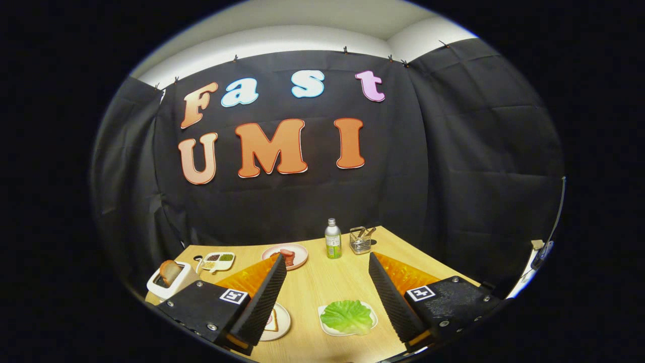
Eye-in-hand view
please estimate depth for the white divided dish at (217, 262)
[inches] about 20.0 in
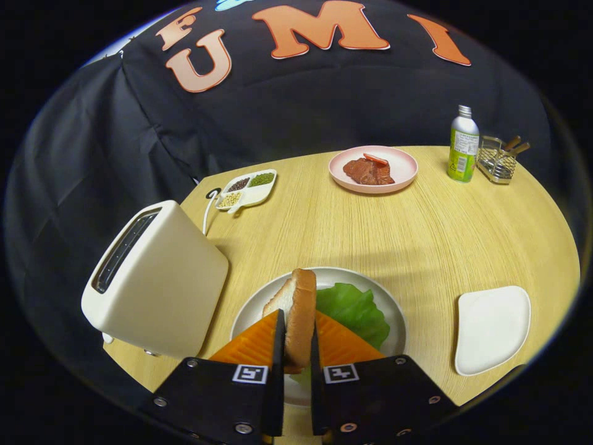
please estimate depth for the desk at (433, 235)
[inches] about 10.4 in
